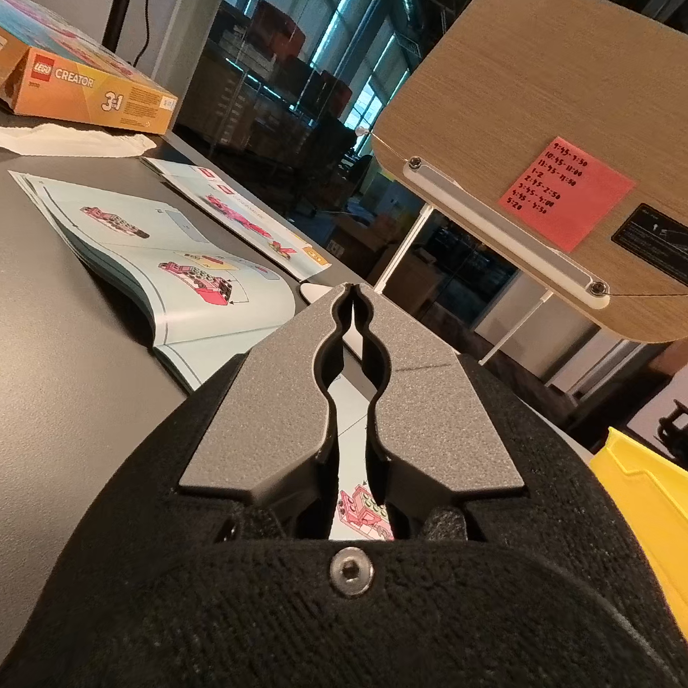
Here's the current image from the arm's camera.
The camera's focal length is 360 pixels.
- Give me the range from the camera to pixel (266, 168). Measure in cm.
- Approx. 400 centimeters
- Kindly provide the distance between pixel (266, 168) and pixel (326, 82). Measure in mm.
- Approx. 1332 millimeters
